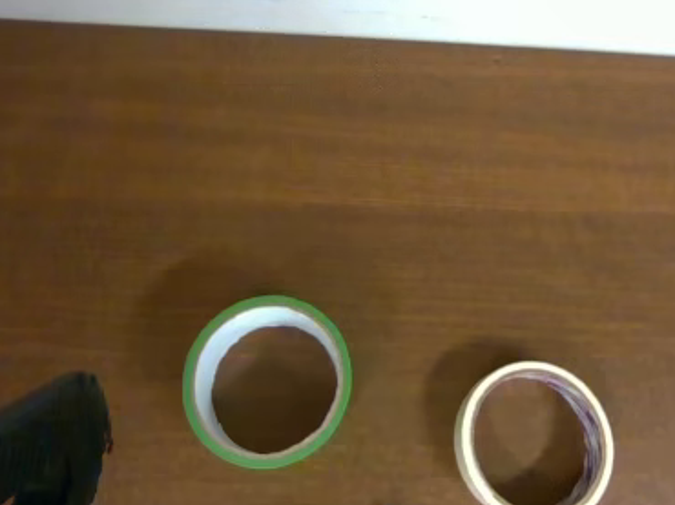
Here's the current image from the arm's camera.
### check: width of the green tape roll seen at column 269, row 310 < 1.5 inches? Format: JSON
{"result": false}

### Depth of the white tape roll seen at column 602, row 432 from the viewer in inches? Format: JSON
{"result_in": 13.7}

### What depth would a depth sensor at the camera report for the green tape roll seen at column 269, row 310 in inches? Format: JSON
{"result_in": 13.2}

